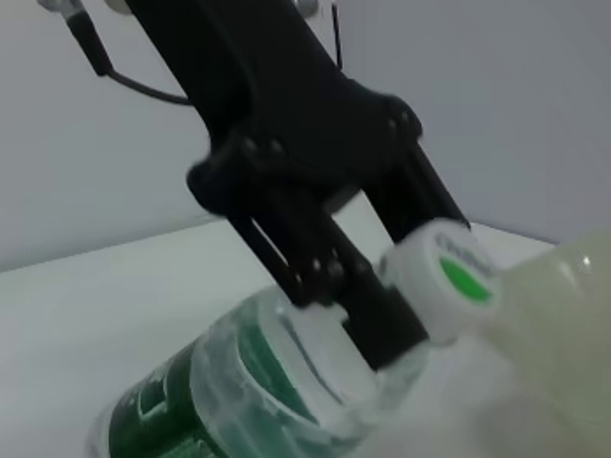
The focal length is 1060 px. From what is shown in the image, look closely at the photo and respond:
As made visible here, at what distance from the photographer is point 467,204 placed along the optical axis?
0.796 meters

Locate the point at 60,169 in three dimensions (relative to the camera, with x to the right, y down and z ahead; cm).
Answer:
(-19.1, -4.7, 82.1)

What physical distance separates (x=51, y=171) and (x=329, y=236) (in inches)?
21.78

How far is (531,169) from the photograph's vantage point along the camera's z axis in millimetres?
725

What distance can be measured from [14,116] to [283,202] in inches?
21.33

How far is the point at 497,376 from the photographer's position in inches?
20.65

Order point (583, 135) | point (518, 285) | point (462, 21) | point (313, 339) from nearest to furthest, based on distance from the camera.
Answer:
point (313, 339), point (518, 285), point (583, 135), point (462, 21)

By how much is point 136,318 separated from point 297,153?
1.241 feet

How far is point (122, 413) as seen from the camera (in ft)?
1.285

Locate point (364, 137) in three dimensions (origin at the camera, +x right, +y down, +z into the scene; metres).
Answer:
(0.018, -0.028, 0.327)

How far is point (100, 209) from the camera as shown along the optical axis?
84.2 centimetres

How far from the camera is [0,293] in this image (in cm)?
75.3

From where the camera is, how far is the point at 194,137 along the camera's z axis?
86.5 cm

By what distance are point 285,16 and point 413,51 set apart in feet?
1.616

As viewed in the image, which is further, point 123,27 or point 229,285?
point 123,27

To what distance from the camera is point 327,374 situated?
1.036 feet

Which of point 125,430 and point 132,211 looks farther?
point 132,211

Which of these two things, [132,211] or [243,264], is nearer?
[243,264]

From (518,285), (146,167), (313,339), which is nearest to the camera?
(313,339)

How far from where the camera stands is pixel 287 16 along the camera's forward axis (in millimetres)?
334

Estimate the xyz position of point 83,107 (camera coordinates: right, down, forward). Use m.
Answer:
(-0.172, -0.094, 0.820)

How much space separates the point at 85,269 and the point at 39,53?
0.166 meters

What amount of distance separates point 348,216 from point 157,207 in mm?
156
